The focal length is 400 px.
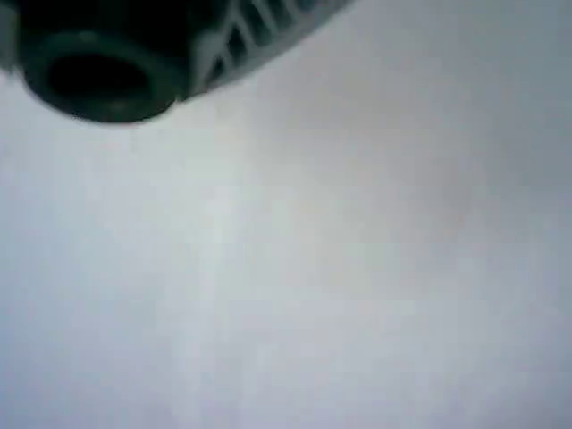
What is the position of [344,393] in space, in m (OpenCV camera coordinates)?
(0.028, 0.082, 0.181)

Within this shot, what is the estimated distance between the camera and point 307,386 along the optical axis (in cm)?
18.0

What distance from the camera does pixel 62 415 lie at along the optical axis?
168mm

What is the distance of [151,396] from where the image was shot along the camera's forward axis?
175mm

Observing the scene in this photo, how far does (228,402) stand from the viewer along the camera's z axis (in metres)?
0.18

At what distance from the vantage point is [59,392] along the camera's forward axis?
169 millimetres

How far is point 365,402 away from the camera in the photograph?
0.18 meters

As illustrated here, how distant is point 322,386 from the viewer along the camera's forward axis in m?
0.18

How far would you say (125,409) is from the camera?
0.566 feet

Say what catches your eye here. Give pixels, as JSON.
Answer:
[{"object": "black sleeve", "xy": [99, 80]}]
